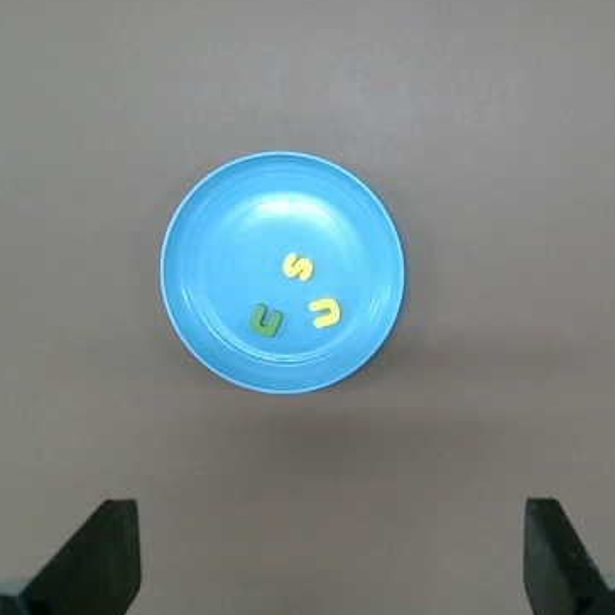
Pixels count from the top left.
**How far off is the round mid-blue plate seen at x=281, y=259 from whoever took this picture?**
55.0 centimeters.

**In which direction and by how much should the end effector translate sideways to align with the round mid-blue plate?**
6.9 centimeters to the left.

